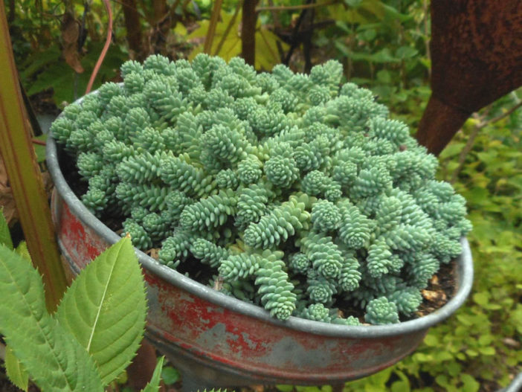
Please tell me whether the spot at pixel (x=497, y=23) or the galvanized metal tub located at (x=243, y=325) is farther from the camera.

the spot at pixel (x=497, y=23)

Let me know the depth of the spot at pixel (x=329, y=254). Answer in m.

about 0.516 metres

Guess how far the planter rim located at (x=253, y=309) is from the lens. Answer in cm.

about 49.3 centimetres

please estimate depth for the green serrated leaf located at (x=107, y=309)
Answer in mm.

about 466 millimetres

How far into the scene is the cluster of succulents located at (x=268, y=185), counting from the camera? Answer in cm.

about 54.8 centimetres

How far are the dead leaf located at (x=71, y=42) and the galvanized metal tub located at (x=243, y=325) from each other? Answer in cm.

about 36.8 centimetres

